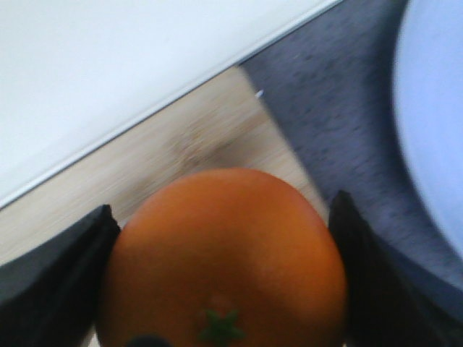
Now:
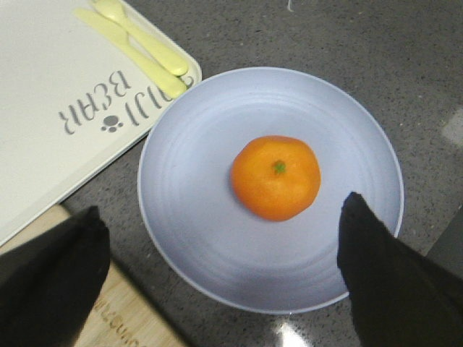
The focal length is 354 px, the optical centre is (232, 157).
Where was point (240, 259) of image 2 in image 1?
out of view
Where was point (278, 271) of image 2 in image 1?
out of view
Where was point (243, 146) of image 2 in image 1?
out of view
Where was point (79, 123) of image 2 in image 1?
out of view
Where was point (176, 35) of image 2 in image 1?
out of view
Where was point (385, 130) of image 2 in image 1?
out of view
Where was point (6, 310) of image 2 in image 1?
on the gripper
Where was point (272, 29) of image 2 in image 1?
out of view
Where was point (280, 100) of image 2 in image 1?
out of view
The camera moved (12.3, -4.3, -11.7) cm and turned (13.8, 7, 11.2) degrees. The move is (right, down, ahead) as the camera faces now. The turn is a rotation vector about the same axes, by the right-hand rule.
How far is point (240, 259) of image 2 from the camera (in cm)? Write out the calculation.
Match in image 1: out of view, so can't triangulate
Depth by eye ≈ 30.2 cm
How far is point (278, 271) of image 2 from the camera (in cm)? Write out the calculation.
Match in image 1: out of view, so can't triangulate
Depth by eye ≈ 29.8 cm
